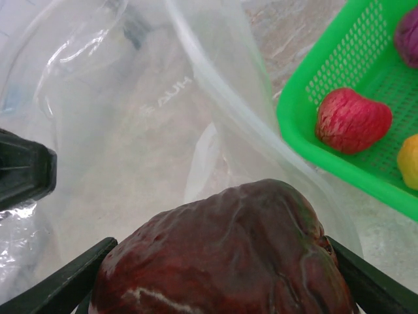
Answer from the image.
### Before I pick it up, is the red fruit at <353, 119> wider than 13 cm? Return a boolean.
false

### How far apart, point to point, are the red fruit at <353, 119> and the dark maroon fruit at <215, 255>?
24.5 cm

### Could you estimate how far the dark maroon fruit at <215, 255> is from the camera?
6.8 cm

